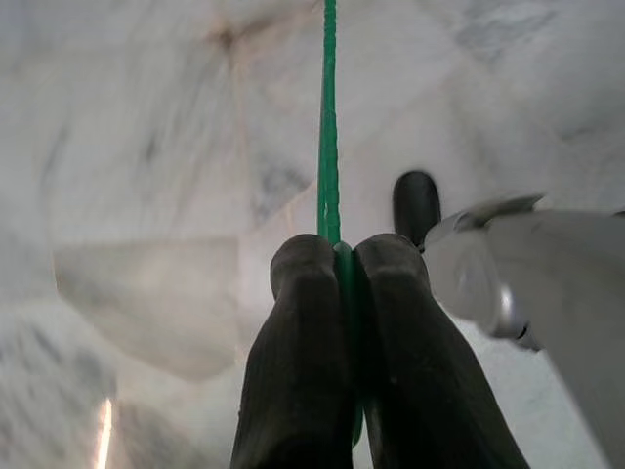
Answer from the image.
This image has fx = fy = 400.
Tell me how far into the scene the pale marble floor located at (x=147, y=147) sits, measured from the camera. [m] 0.652 metres
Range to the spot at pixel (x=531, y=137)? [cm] 57.5 centimetres
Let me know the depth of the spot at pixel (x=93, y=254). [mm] 694 millimetres
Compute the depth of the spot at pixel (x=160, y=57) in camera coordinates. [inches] 24.7 inches
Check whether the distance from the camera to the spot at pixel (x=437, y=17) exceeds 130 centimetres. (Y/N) N
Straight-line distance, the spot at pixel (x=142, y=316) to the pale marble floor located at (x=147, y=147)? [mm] 295 millimetres
